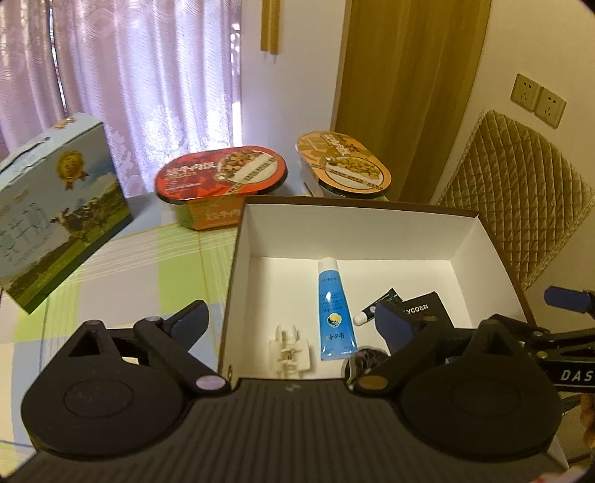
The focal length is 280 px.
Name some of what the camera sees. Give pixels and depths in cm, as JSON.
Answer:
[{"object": "box", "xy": [372, 227], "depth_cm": 35.5}]

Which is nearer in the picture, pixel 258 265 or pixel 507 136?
pixel 258 265

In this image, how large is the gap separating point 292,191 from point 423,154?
48.7 centimetres

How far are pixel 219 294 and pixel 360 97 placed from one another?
48.5 centimetres

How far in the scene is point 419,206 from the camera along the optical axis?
0.331 m

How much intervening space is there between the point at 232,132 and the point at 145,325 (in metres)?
1.319

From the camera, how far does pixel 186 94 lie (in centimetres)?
102.6

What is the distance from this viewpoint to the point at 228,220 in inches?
16.70

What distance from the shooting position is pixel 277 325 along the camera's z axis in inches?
13.01

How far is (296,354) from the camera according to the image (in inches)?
11.02

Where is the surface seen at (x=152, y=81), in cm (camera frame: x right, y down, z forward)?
(-59.2, -66.1, 92.0)

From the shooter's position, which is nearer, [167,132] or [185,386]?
[185,386]

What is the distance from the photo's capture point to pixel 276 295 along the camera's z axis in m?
0.361

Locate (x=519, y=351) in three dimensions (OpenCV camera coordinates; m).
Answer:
(0.073, 0.037, 0.062)

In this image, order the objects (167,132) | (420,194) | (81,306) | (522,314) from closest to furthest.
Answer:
(522,314), (81,306), (420,194), (167,132)

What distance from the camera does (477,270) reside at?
13.19 inches

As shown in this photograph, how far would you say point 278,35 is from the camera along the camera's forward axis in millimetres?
643

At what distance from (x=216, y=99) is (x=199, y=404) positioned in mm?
1280
